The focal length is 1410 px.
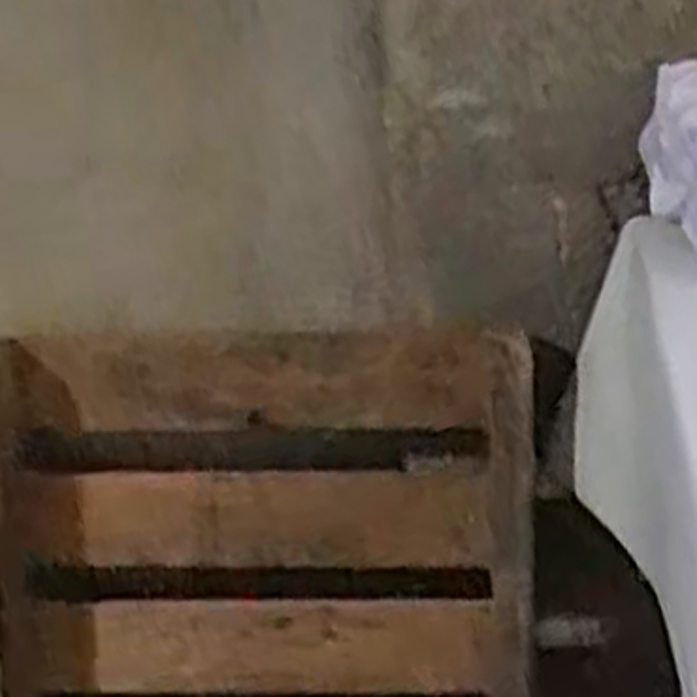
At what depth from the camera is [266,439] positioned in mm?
1209

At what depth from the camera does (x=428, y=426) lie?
118.4 cm

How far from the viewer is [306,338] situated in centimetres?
118.4

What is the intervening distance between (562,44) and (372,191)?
19.6cm

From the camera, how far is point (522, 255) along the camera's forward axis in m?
1.264

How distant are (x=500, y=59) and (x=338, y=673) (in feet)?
1.794

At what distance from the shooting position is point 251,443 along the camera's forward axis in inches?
47.72

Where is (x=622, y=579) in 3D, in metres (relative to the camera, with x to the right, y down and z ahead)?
(0.253, 0.213, 1.287)

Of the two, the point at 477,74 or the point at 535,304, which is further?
the point at 535,304

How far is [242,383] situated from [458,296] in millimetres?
219

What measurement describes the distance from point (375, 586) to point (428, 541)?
7.3 cm

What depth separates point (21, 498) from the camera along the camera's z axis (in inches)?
48.39

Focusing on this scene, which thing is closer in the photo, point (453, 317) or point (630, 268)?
point (630, 268)

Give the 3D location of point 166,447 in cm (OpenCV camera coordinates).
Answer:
(-15.6, 8.5, 121.7)

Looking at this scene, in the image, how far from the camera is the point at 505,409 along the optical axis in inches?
46.07

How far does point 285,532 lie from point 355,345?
183mm

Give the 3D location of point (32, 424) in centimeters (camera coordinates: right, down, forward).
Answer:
(-26.6, 6.5, 119.8)

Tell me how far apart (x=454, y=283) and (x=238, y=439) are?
0.786 feet

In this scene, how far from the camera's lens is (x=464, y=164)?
119.7 cm

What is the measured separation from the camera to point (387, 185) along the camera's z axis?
1.204m
